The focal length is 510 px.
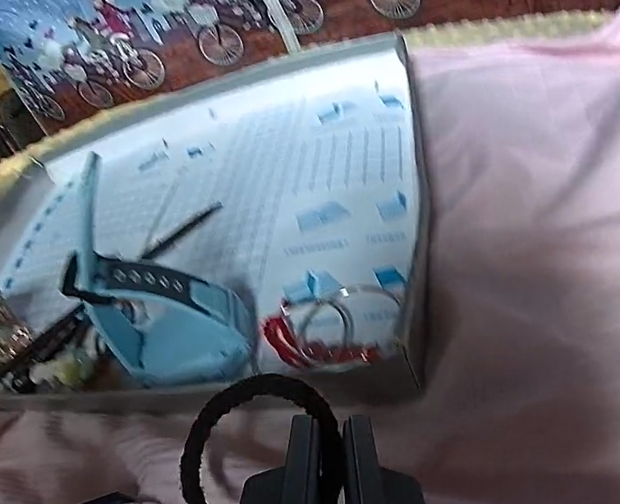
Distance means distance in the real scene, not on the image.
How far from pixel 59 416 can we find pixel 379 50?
0.295 metres

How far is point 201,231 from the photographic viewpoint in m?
0.287

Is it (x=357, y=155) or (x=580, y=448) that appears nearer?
(x=580, y=448)

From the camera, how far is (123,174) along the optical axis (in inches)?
14.83

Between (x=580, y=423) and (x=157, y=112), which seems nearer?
(x=580, y=423)

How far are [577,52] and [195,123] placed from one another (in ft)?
0.912

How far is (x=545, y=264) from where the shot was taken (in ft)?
0.582

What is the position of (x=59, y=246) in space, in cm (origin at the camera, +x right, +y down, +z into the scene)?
(-18.5, -0.7, 34.1)

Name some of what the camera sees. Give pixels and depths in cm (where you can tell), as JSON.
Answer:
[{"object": "black braided band", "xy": [254, 388]}, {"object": "tray", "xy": [172, 400], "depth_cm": 18.3}]

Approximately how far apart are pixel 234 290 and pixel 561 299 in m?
0.148

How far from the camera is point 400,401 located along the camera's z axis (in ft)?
0.541

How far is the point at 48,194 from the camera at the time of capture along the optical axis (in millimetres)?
420

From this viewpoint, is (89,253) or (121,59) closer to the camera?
(89,253)

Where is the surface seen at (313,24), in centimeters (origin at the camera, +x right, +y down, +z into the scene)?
(0.3, -44.5, 91.4)

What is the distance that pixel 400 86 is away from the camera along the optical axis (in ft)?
1.050

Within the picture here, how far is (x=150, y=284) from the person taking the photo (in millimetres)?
187

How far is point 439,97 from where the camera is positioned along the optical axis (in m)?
0.283

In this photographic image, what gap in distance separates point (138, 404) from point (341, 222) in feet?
0.418
